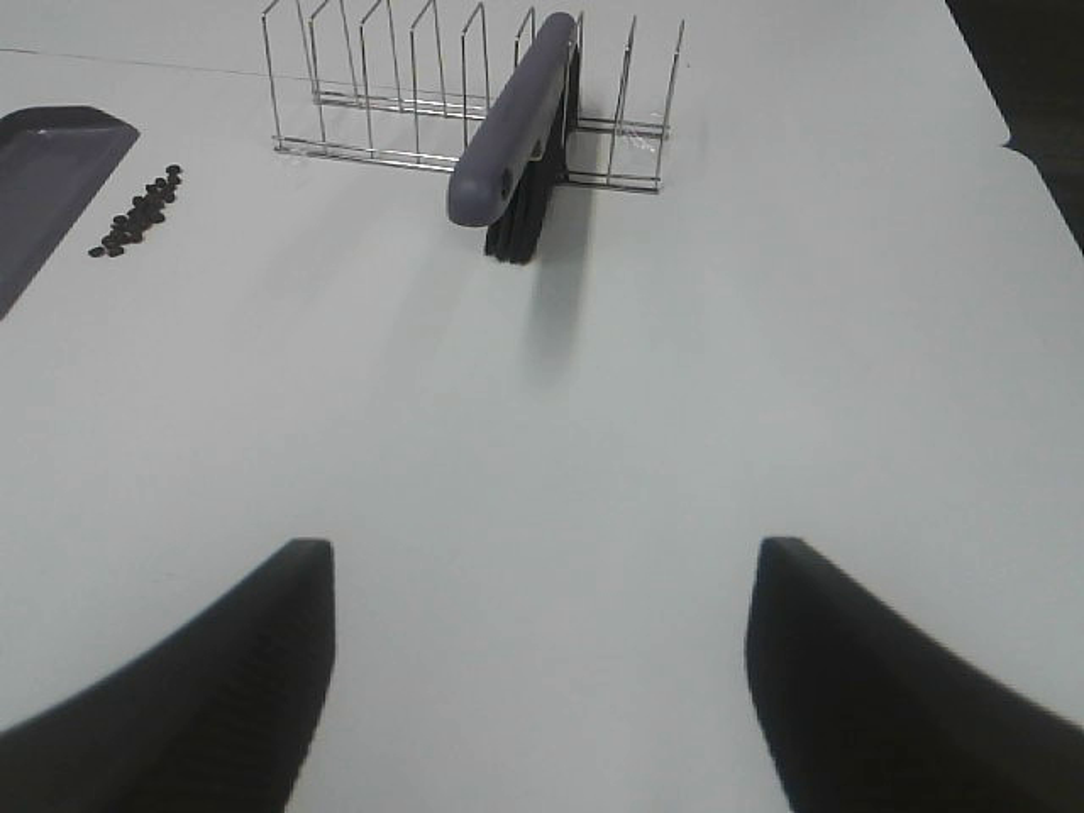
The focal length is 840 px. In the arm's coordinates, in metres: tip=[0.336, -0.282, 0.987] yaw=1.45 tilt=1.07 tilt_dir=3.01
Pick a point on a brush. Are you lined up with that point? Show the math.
Brush: at (508, 127)
Where the gripper would land, going straight down: below the picture
Offset right in the picture ≈ -0.008 m
Offset up in the picture ≈ 0.350 m
Picture right, in the arm's axes = (cos(yaw), sin(yaw)) = (cos(1.45), sin(1.45)) = (0.121, 0.993)
Picture up, in the arm's axes = (-sin(yaw), cos(yaw)) = (-0.993, 0.121)
Move = offset right × picture right + offset up × picture up = -0.008 × (0.121, 0.993) + 0.350 × (-0.993, 0.121) = (-0.349, 0.034) m
Goal = tip + move = (0.336, -0.282) + (-0.349, 0.034) = (-0.013, -0.248) m
Length of the move = √((-0.349)² + 0.034²) = 0.351 m
Lined up (within 0.02 m)? 0.351 ≥ 0.02, so no
